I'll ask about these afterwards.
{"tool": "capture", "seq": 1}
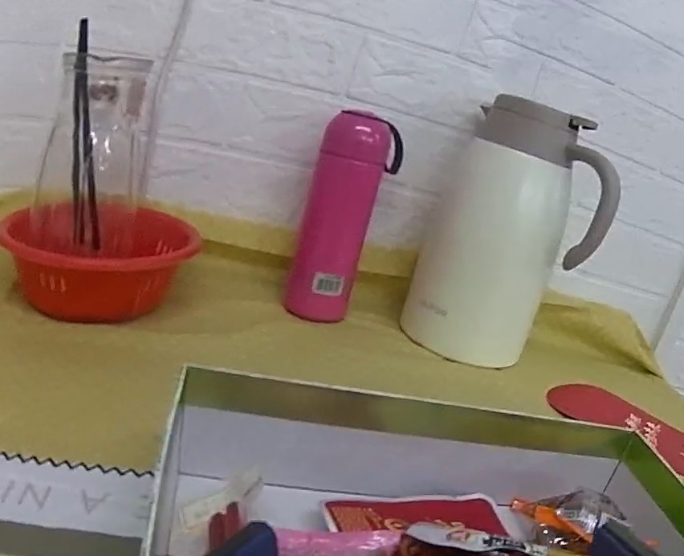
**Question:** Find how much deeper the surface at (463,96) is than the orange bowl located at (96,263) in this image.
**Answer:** 187 mm

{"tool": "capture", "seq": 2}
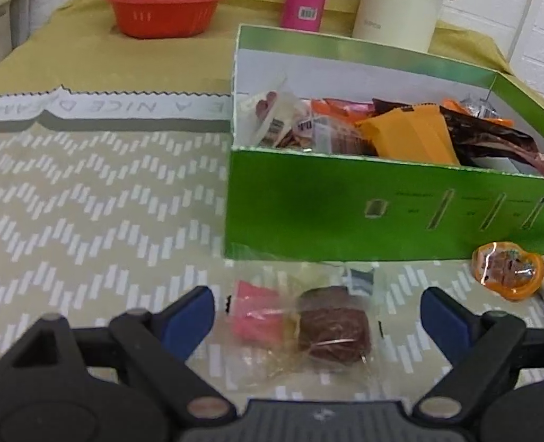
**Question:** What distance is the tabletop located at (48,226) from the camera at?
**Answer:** 210 mm

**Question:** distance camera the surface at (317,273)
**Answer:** 212 mm

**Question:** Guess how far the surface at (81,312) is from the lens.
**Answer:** 172 mm

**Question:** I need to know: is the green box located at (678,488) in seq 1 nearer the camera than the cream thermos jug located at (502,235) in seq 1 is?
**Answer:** yes

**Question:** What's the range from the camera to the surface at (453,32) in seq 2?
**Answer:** 631 mm

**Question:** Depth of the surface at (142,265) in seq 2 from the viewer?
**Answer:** 201 mm

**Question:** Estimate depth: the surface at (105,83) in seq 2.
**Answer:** 356 mm

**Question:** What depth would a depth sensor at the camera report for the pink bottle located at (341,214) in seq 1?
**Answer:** 555 mm

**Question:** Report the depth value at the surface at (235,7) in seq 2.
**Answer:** 591 mm

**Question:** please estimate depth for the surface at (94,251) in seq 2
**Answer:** 202 mm

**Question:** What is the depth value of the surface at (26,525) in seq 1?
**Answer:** 247 mm

